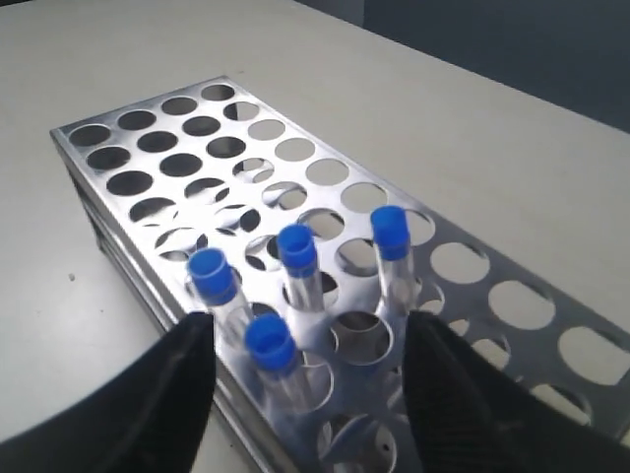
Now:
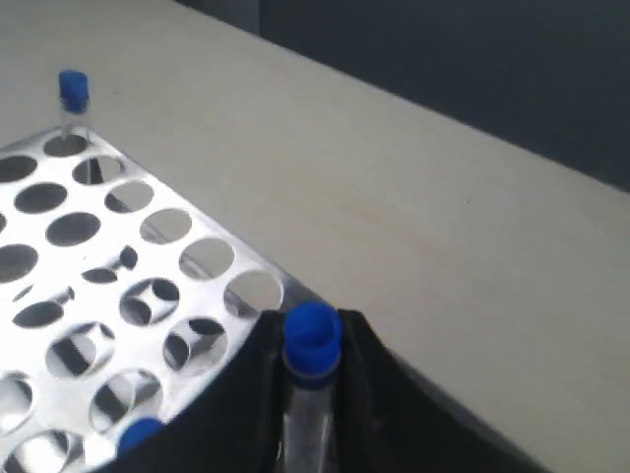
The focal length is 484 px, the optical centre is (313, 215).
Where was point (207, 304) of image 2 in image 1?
[328, 200]
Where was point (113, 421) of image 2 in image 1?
[261, 266]
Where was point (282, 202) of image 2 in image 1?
[379, 165]
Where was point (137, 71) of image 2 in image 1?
[256, 58]
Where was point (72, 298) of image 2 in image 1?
[227, 191]
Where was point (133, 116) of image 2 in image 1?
[253, 93]
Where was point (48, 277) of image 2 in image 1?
[210, 175]
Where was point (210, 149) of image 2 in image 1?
[317, 121]
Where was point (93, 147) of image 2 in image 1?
[237, 96]
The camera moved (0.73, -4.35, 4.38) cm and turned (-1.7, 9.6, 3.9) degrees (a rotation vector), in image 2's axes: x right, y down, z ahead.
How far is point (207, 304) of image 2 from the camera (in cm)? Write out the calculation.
Same point in image 1: (328, 200)
Lens distortion: small
Without the rotation = (328, 200) rotated by (1.7, -9.6, -3.9) degrees = (245, 187)
Parallax in y = 187 − 304 = -117 px
Pixels from centre = 187 − 215 = -28 px
Depth = (focal length × move down − pixels from centre × move ahead) / parallax = (484 × (-4.35) − (-28) × 4.38) / (-117) = (-2105.4 − (-122.64)) / (-117) = -1982.76 / (-117) = 16.9 cm
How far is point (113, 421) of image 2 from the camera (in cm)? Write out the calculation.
Same point in image 1: (261, 266)
Lens distortion: small
Without the rotation = (261, 266) rotated by (1.7, -9.6, -3.9) degrees = (180, 259)
Parallax in y = 259 − 421 = -162 px
Pixels from centre = 259 − 215 = 44 px
Depth = (focal length × move down − pixels from centre × move ahead) / parallax = (484 × (-4.35) − 44 × 4.38) / (-162) = (-2105.4 − 192.72) / (-162) = -2298.12 / (-162) = 14.2 cm
